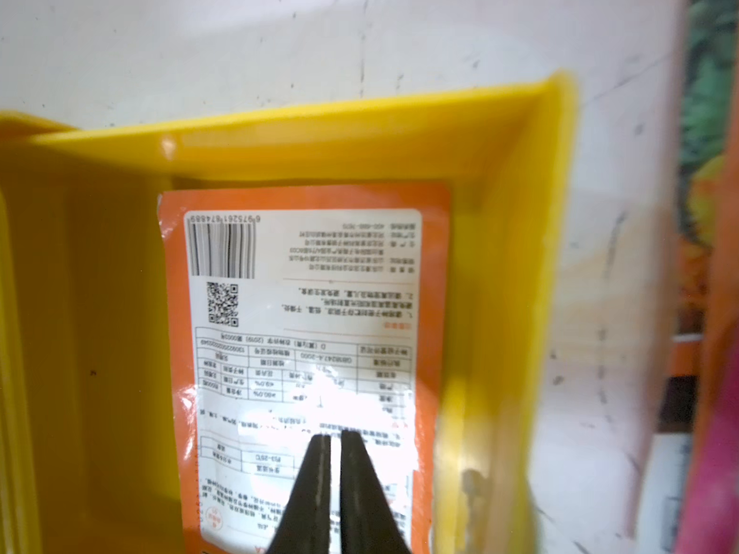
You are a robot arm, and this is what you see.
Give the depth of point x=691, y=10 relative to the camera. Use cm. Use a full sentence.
The distance from the camera to point x=691, y=10 is 9.1cm.

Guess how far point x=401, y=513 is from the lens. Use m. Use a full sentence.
Measured from the camera, point x=401, y=513 is 0.123m away.

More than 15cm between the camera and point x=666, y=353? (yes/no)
No

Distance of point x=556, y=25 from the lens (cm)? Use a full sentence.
The distance from the camera to point x=556, y=25 is 9.9cm.

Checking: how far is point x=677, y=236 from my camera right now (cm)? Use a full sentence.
The range from the camera to point x=677, y=236 is 9.8cm.

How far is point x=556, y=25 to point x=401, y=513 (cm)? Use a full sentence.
A straight line from point x=556, y=25 to point x=401, y=513 would be 15.9cm long.

